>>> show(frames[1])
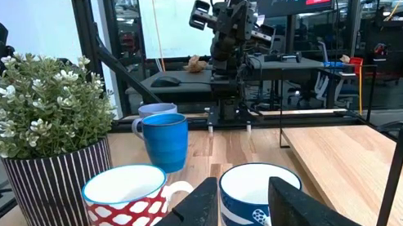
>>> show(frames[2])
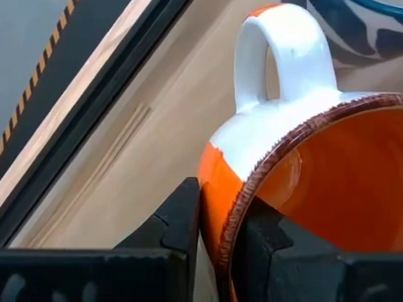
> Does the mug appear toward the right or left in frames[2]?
Right
